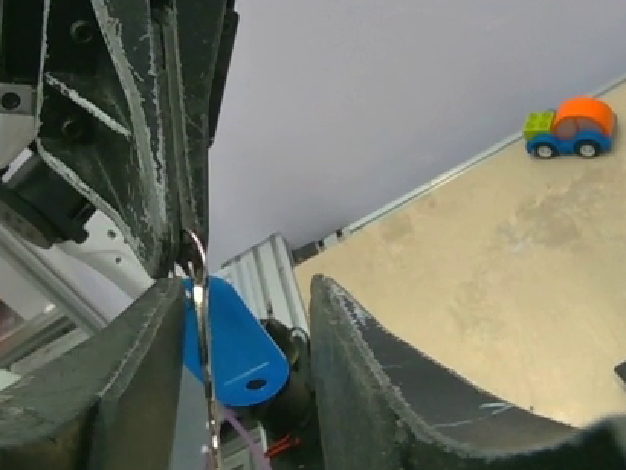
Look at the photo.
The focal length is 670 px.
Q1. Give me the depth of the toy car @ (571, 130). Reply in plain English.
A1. The scene depth at the toy car @ (571, 130) is 761 millimeters.

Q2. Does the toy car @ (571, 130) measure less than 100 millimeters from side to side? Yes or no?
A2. yes

